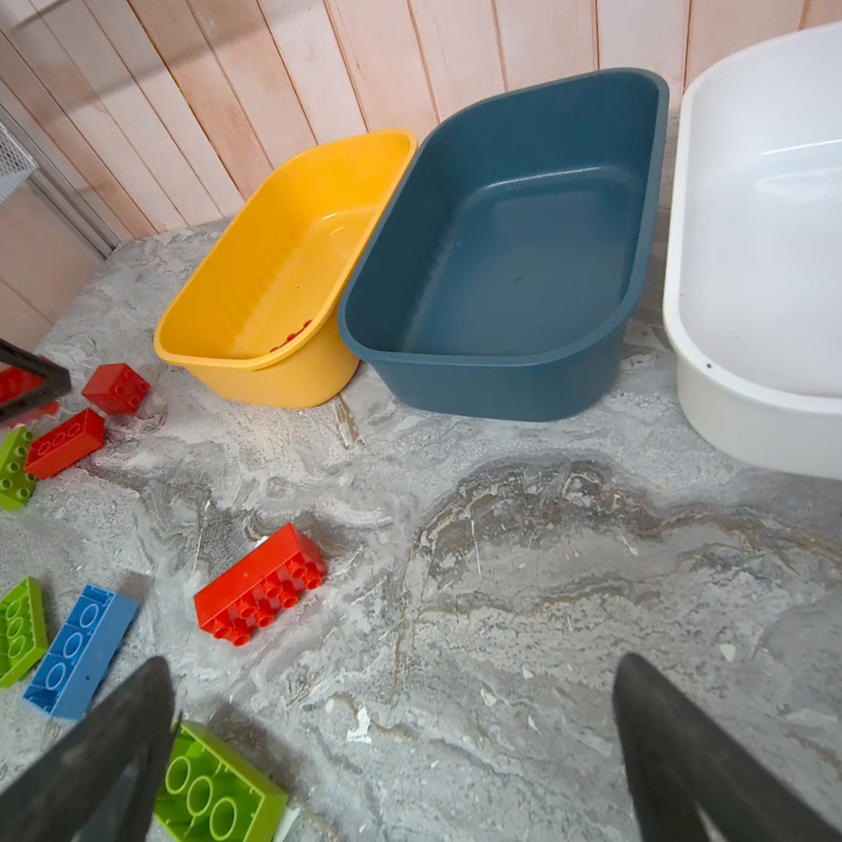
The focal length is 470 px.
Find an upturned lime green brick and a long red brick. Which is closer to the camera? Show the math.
Upturned lime green brick: at (217, 791), depth ≈ 21.0 cm
Long red brick: at (261, 583), depth ≈ 25.2 cm
Depths: 21.0 < 25.2
Answer: upturned lime green brick
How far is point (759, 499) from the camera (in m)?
0.21
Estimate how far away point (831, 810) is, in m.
0.15
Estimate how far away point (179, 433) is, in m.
0.41
